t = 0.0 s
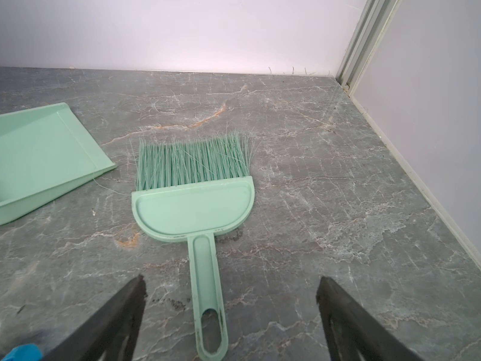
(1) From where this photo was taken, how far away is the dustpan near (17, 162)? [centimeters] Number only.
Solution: 21.0
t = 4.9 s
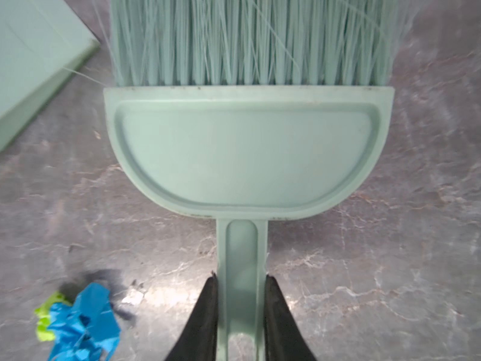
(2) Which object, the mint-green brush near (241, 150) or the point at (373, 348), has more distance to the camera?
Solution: point at (373, 348)
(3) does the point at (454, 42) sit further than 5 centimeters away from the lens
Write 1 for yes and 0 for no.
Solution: 1
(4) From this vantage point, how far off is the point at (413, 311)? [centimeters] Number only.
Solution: 12.3
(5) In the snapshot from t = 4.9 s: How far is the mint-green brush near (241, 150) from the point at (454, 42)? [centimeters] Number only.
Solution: 13.2
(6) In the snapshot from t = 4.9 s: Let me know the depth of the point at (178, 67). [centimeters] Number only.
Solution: 9.0
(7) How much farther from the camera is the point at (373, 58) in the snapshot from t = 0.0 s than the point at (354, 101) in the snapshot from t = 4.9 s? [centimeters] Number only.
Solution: 29.6
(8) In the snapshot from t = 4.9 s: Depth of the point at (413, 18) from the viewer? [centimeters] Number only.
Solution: 10.9
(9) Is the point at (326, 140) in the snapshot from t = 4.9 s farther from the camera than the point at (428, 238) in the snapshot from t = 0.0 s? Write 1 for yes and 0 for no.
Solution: 0
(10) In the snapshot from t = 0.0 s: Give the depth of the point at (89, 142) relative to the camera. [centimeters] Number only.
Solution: 23.7
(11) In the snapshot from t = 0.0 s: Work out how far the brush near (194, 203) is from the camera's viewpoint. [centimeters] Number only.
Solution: 19.7
